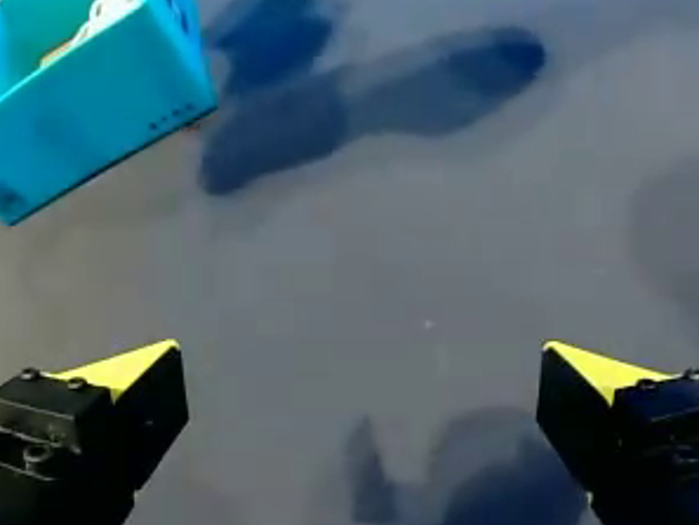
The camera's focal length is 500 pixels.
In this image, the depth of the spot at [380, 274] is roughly 34.4 cm.
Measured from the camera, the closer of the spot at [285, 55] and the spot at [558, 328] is the spot at [558, 328].
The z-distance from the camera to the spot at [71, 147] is 44.2 cm.
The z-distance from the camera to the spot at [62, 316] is 41.0 cm.
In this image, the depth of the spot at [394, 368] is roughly 31.2 cm.
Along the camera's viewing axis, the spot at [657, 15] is 36.9 cm out.
